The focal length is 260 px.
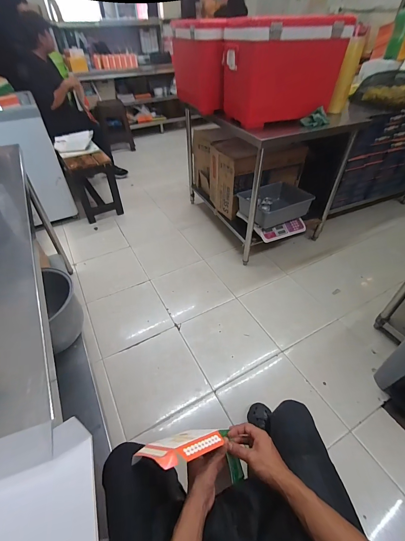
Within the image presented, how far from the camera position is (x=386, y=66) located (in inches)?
74.36

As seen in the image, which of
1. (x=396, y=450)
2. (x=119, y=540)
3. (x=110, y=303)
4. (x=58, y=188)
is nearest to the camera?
(x=119, y=540)

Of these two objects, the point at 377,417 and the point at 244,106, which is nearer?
the point at 377,417

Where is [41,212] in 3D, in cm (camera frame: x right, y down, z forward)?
(-84.3, -30.3, 134.9)

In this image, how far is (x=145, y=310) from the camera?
1.521 m

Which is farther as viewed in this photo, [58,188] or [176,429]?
[58,188]

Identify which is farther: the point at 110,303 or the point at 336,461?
the point at 110,303

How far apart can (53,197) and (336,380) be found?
218.1 centimetres

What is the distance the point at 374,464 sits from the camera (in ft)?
3.160

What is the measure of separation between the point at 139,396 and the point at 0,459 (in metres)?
0.908

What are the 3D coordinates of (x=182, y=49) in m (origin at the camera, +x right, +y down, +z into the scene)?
(-0.110, -1.209, 1.434)

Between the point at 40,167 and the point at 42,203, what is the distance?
24.8 centimetres

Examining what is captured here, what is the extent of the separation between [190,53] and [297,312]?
1.550 metres

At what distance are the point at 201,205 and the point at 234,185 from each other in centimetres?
74.0

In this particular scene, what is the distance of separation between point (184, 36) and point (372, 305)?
1.766m

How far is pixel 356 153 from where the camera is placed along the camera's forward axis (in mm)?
1684

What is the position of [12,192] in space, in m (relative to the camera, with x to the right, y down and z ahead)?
(-0.904, -0.367, 1.228)

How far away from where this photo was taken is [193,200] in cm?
235.6

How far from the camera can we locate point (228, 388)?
3.886ft

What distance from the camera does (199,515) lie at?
435 mm

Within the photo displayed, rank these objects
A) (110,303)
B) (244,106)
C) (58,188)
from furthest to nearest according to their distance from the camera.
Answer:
(58,188) > (110,303) > (244,106)

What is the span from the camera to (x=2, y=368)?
0.424 meters

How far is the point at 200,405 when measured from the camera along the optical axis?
44.88 inches
